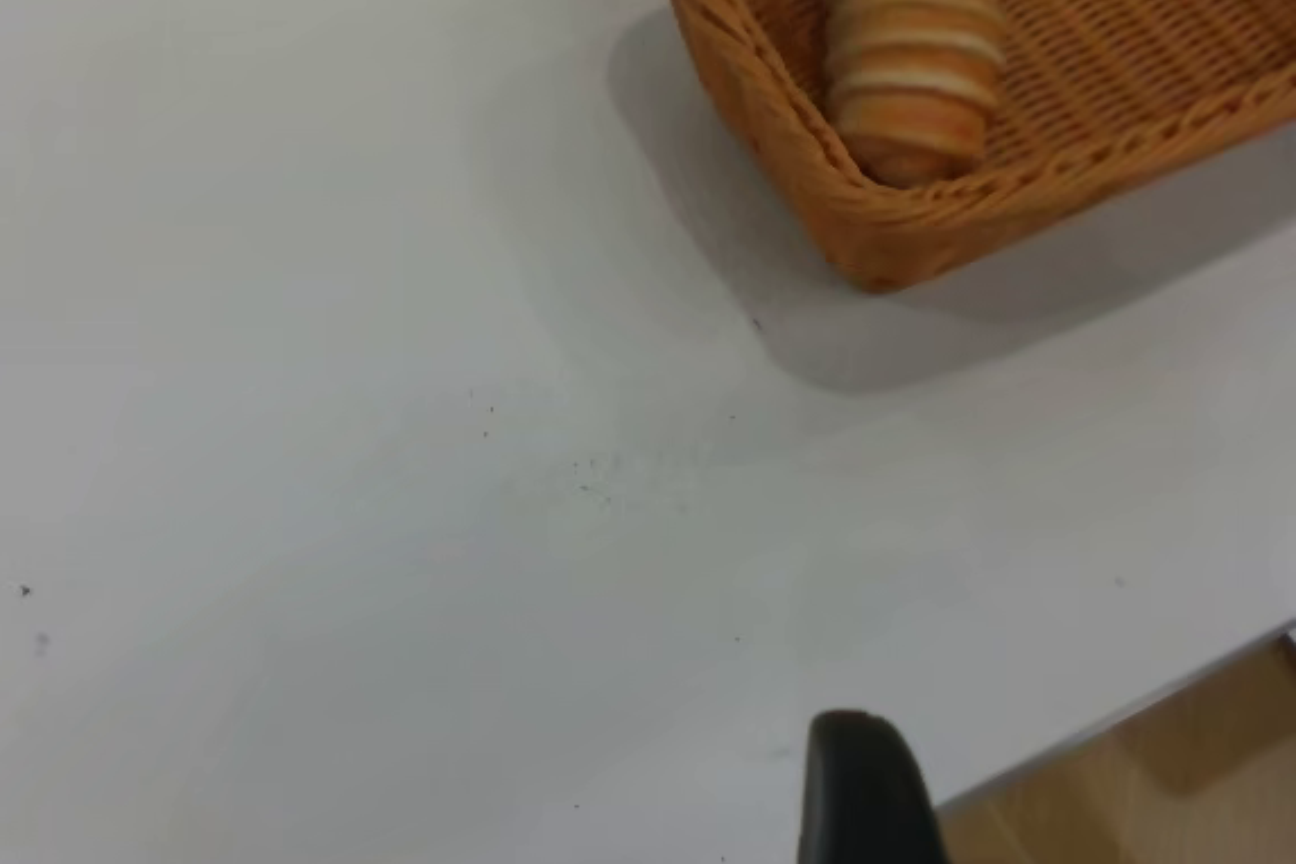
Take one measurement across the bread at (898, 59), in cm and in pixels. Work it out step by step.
True span ≈ 6.1 cm
Opposite edges: (829, 58), (1003, 62)
Apparent span = √((1003 − 829)² + (62 − 58)²) = 174 px
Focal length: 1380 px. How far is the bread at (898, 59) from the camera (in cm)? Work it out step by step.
Distance = focal length × true span ÷ apparent span = 1380 × 6.1 ÷ 174 = 48.4 cm
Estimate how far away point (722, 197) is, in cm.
53.7
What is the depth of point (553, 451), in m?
0.487
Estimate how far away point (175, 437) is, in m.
0.497
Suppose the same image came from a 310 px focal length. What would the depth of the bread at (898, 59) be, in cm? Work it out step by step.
Distance = focal length × true span ÷ apparent span = 310 × 6.1 ÷ 174 = 10.9 cm
